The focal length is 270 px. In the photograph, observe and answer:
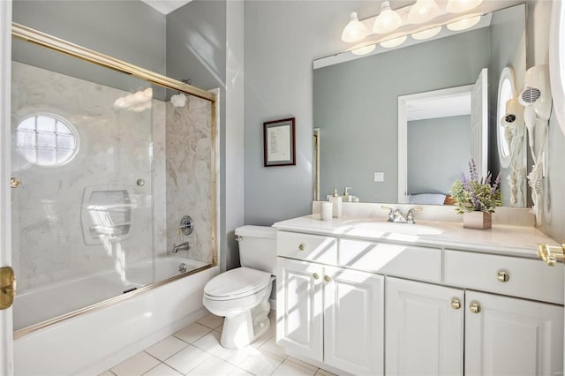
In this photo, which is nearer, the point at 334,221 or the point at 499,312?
the point at 499,312

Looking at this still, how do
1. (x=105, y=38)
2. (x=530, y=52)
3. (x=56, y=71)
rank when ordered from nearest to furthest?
(x=530, y=52) → (x=56, y=71) → (x=105, y=38)

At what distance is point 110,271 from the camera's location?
7.02ft

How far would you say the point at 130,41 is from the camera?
2.52 metres

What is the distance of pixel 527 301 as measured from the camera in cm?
103

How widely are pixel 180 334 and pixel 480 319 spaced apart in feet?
6.18

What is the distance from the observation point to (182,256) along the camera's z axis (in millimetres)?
2432

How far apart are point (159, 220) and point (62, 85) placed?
130 cm

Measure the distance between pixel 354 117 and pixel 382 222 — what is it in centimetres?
78

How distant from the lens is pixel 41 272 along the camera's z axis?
186cm

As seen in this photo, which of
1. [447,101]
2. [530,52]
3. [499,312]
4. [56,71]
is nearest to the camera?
[499,312]

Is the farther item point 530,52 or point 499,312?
point 530,52

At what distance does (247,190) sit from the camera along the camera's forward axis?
250cm

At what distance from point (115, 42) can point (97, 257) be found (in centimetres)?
187

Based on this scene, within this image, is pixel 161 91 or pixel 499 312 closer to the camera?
pixel 499 312

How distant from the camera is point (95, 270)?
2096 mm

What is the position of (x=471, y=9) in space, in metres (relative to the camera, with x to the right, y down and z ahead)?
(1.11, -1.04, 1.57)

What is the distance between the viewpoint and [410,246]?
1.25m

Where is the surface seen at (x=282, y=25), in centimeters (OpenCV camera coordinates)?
(0, -136, 225)

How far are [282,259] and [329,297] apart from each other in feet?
1.15

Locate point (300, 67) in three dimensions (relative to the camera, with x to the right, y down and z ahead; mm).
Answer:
(146, -974, 2172)

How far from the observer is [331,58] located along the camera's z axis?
201 cm

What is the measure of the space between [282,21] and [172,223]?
2048 millimetres
